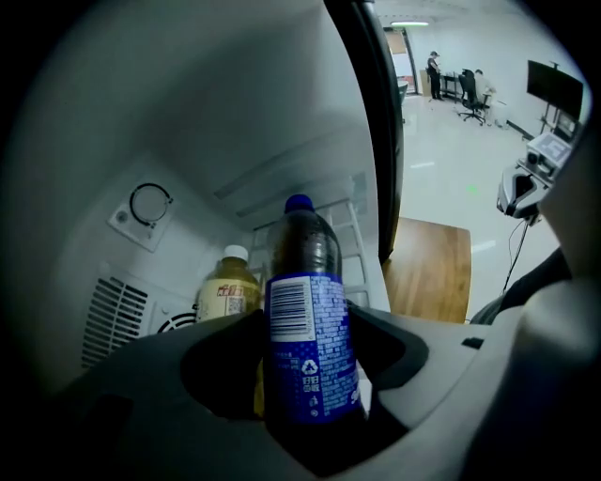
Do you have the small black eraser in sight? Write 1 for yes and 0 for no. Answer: 0
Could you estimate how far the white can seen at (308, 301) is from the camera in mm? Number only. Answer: No white can visible
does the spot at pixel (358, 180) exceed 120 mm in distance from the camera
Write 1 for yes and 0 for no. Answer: 1
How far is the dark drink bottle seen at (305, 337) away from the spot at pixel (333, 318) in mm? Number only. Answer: 17
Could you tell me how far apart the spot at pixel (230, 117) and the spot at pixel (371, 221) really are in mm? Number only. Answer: 228
